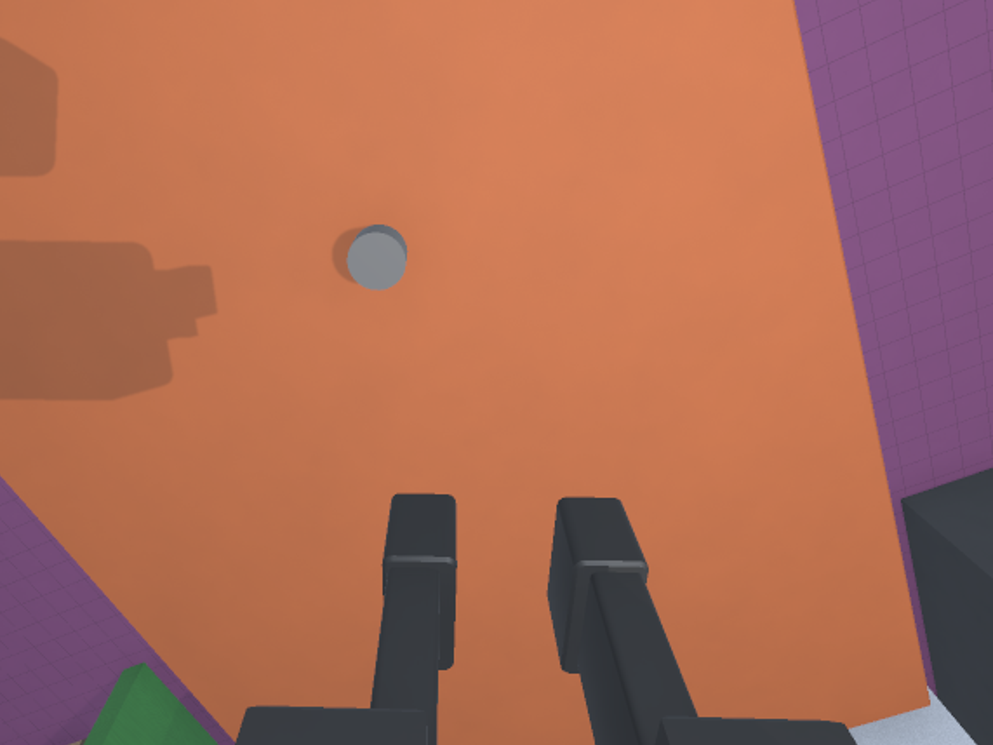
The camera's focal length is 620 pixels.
Question: Does the extended centerline of the gripper come within 2cm of the cylinder?
Answer: No

Question: How much farther forward along the tool axis is the cylinder than the fingertips? Report lengths in cm. Just the number.
Answer: 23.4

Question: If the hand keeps moving straight where it points, how far until the fingertips are level with pixel (286, 677)? Report lengths in cm. Just the number.
Answer: 25.1

Question: In the camera's picture, would you move the gripper up or down to point at pixel (286, 677)?
Answer: down

Question: Relative to the gripper, how far over to the left or right is pixel (286, 677)? Report lengths in cm. Just the number. Use signs: + is right.
Answer: -12.9

